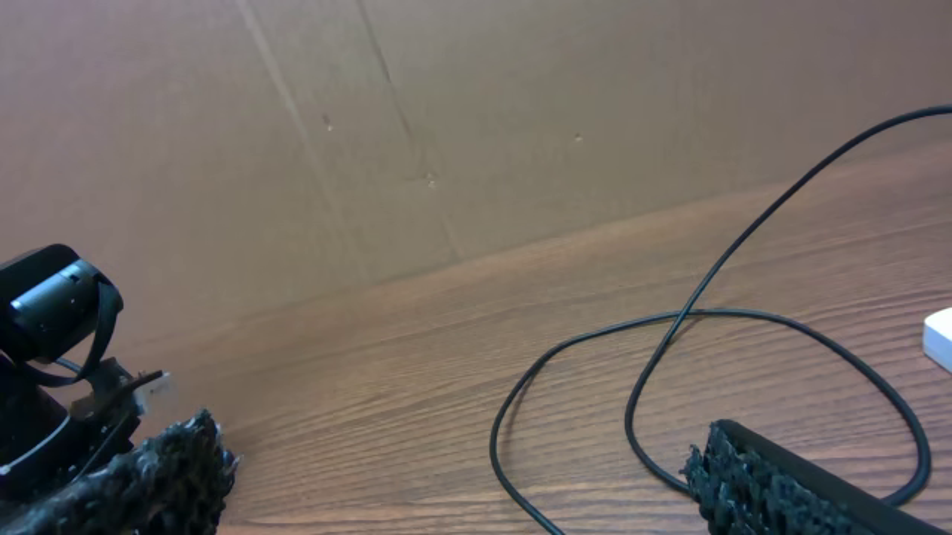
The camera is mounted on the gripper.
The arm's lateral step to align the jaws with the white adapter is twenty-seven centimetres right.
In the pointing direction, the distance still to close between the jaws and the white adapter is seventeen centimetres.
